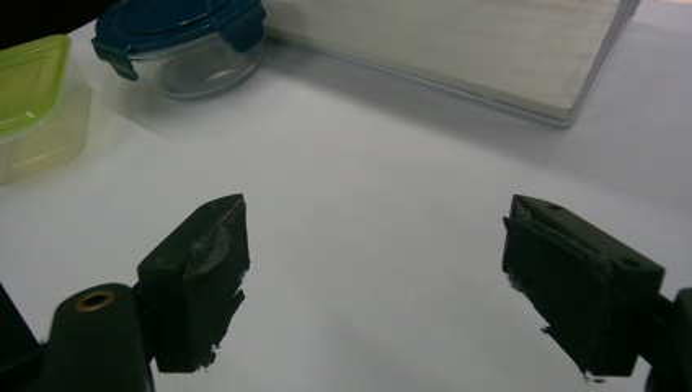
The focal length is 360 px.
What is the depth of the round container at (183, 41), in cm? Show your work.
True size ≈ 13.6 cm
Edge pixels: (95, 49), (261, 49)
Size in pixels = 261 − 95 = 166 px
Depth = focal length × true size / size in pixels = 360 × 13.6 / 166 = 29.5 cm
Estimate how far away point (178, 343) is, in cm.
6.7
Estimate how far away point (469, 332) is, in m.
0.176
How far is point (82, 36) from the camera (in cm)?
45.1
